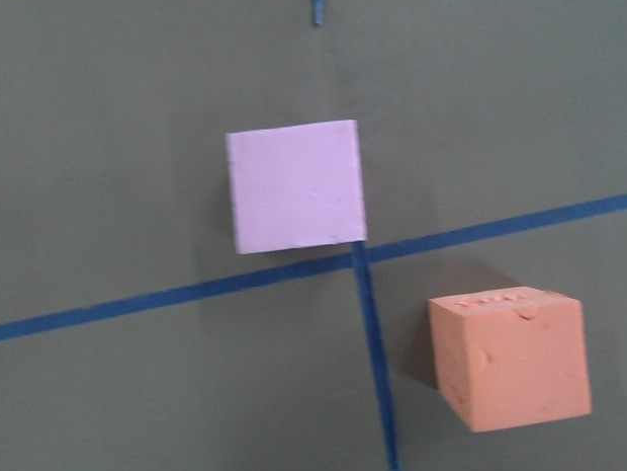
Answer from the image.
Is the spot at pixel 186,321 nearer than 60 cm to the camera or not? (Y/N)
Y
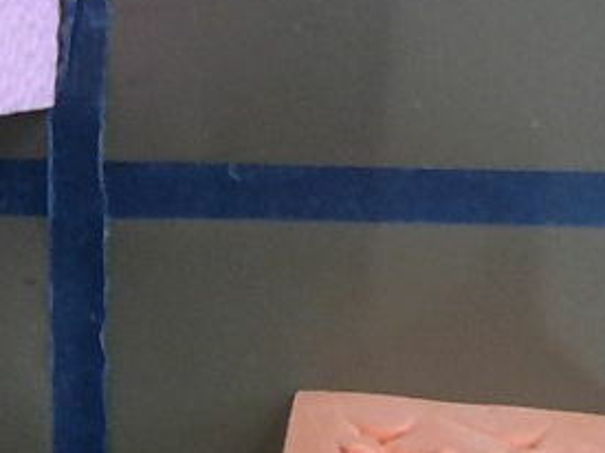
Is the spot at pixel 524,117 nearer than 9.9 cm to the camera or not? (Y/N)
N
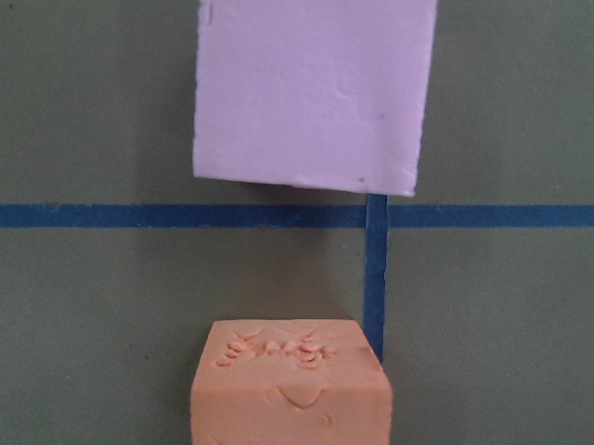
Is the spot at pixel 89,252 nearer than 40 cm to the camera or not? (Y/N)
Y
